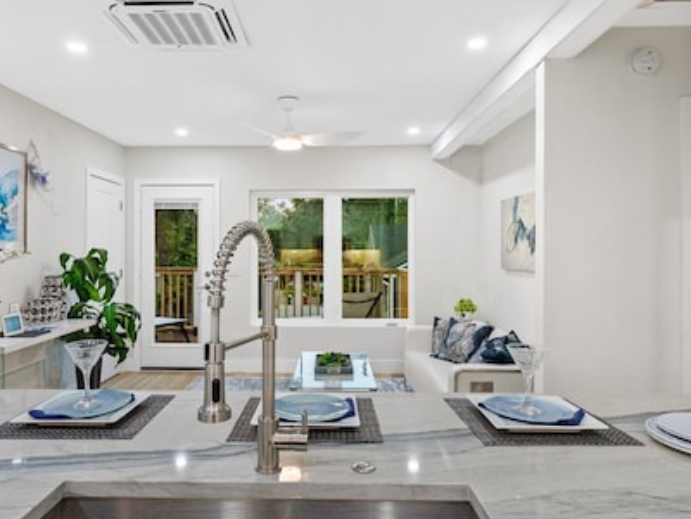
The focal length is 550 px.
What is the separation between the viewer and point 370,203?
20.0ft

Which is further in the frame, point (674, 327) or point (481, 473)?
point (674, 327)

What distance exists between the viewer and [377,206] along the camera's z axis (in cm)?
609

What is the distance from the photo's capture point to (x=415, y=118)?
4.79 metres

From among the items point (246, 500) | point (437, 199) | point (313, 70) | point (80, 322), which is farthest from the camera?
point (437, 199)

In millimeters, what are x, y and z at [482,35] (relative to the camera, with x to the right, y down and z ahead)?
(729, -1197, 3026)

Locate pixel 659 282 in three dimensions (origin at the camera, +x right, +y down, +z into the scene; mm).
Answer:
(1633, 125, 2972)

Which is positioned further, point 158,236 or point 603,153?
point 158,236

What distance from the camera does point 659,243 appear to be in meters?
2.97

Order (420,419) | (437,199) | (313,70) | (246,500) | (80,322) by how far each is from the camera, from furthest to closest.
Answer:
1. (437,199)
2. (80,322)
3. (313,70)
4. (420,419)
5. (246,500)

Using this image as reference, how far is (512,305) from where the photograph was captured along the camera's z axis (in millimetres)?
4828

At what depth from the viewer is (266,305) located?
1.07 meters

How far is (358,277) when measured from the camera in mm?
6119

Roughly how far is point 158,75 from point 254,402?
9.35 feet

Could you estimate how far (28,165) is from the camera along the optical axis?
4076 mm

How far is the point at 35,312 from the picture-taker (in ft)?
13.0

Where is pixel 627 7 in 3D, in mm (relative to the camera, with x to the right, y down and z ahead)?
(1200, -1072, 2450)

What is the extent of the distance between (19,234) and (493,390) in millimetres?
3518

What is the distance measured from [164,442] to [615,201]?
2.67 m

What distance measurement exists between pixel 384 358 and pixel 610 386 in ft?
10.1

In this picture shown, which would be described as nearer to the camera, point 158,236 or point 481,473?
point 481,473

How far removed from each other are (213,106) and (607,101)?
2.79 m

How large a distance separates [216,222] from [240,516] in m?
5.15
